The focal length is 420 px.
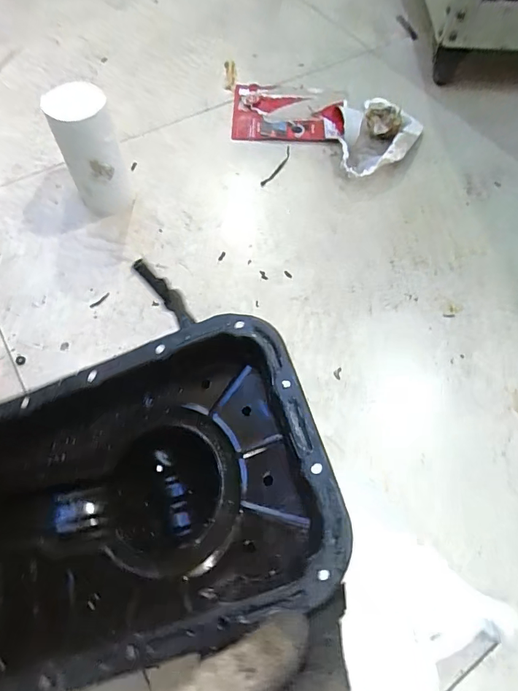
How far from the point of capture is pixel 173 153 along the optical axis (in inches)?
26.42

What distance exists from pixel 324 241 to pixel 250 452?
362 mm

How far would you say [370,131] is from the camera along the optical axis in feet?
2.29

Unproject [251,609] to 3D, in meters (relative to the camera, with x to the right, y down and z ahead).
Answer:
(-0.005, 0.156, 0.248)

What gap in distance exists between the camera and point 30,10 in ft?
2.84

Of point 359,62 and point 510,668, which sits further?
point 359,62

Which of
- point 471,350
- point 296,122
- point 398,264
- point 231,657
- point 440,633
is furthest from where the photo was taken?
point 296,122

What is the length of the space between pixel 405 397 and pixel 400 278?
0.18m

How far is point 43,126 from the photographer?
661mm

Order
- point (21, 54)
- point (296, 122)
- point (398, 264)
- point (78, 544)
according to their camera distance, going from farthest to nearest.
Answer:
point (21, 54), point (296, 122), point (398, 264), point (78, 544)

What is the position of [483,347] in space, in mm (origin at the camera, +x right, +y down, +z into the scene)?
(279, 2, 519)

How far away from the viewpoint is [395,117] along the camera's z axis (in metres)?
0.69

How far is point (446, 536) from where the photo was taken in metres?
0.41

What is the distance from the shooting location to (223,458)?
1.061 feet

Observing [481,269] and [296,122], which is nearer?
[481,269]

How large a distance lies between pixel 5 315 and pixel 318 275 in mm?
400

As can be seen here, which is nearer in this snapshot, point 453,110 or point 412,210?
point 412,210

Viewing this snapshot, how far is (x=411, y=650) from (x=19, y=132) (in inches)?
32.93

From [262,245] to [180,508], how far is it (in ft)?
1.18

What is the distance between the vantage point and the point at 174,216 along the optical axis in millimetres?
615

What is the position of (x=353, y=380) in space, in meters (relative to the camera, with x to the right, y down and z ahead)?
(0.111, 0.042, 0.492)

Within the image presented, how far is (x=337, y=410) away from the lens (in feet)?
1.56

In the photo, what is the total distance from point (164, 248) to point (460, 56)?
25.31 inches
